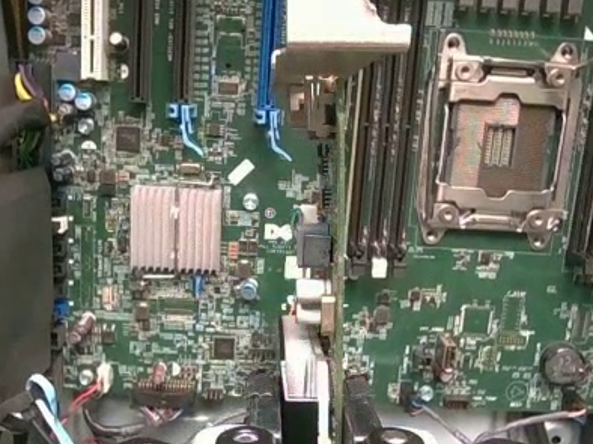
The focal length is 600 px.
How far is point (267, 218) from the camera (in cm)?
29.9
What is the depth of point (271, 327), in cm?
31.1
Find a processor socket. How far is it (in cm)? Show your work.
Position in the image: (500, 116)
Opposite edges: (491, 229), (506, 60)
Size in the image = √((506 − 491)² + (229 − 60)²) = 170 px
True size ≈ 8.3 cm
Distance from the camera = focal length × true size / size in the image = 600 × 8.3 / 170 = 29.3 cm
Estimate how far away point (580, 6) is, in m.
0.28
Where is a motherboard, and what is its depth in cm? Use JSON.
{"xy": [473, 179], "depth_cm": 29.4}
